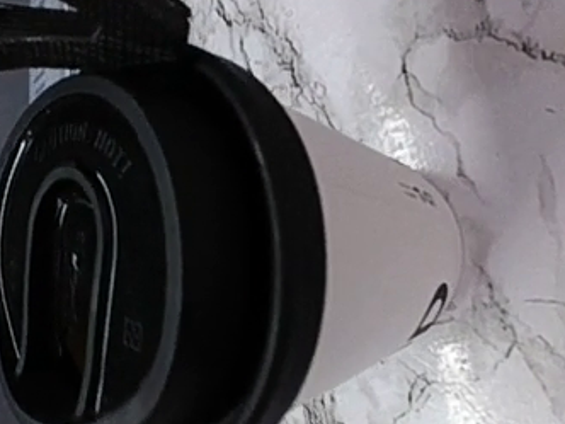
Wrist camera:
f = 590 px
the depth at pixel (196, 166) in cm?
8.6 cm

How far do you reckon pixel (472, 220) is from pixel (196, 166) in cm?
12.1 cm

how far apart pixel (128, 412) and pixel (433, 5)
Measure in cm.
17.0 cm

